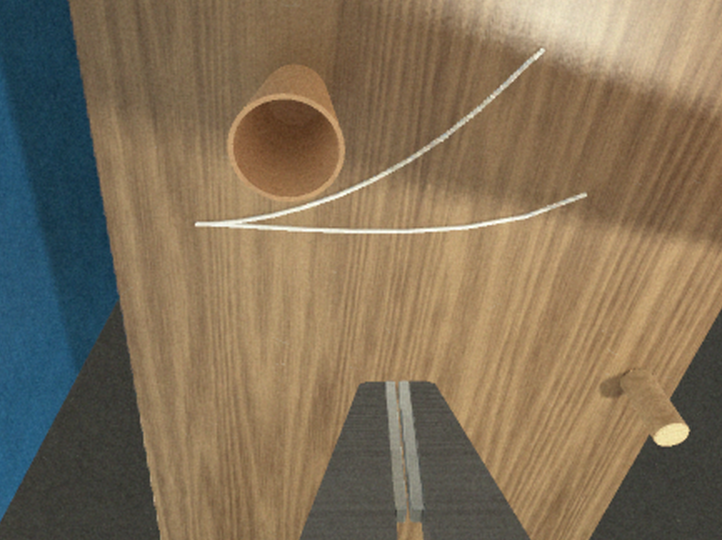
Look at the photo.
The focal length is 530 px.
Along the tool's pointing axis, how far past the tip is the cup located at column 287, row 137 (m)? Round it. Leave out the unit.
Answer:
0.26
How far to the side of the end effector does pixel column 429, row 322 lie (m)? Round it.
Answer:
0.06 right
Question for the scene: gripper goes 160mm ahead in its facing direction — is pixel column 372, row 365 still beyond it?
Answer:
yes
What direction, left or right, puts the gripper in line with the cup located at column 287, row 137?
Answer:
left
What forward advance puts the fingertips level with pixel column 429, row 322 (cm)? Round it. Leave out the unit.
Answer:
29
